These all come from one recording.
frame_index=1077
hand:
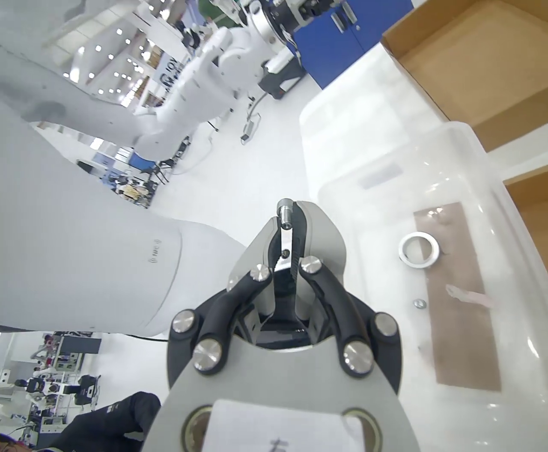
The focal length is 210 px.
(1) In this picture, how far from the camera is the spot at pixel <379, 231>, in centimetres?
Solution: 33.2 cm
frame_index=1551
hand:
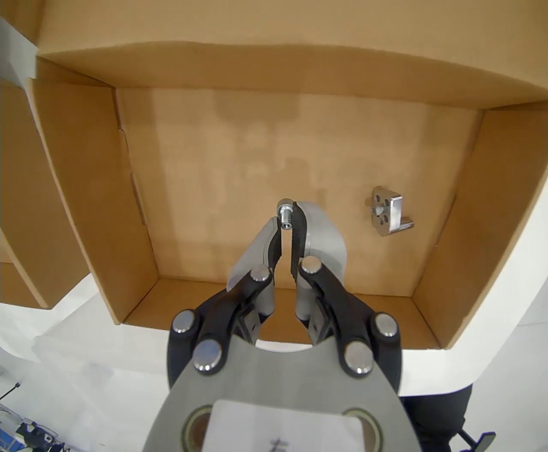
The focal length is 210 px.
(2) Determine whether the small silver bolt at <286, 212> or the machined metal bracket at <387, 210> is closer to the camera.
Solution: the small silver bolt
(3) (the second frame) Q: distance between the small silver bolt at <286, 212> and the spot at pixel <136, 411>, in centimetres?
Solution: 37.5 cm
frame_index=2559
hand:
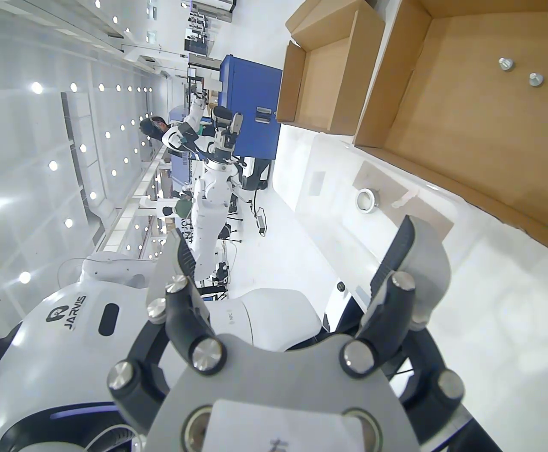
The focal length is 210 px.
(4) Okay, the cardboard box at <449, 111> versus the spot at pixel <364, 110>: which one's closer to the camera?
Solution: the cardboard box at <449, 111>
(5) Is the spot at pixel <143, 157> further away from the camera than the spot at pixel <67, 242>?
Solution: yep
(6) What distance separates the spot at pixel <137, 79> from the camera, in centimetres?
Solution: 577.0 cm
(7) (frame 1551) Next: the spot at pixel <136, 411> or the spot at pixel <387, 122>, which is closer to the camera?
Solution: the spot at pixel <387, 122>
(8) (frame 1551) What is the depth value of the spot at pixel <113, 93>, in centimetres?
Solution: 15.5 cm
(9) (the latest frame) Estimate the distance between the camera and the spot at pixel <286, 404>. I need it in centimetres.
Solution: 4.9 cm
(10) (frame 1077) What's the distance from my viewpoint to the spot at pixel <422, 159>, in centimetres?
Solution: 26.7 cm
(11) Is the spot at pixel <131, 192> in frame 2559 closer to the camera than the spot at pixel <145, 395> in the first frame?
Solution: nope
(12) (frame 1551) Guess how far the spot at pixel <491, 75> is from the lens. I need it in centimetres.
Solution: 10.0 cm
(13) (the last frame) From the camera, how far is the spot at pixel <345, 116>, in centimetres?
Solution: 41.1 cm
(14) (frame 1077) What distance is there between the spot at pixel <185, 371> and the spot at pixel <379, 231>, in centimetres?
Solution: 33.5 cm
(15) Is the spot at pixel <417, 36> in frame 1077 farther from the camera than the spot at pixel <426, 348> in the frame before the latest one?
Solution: yep
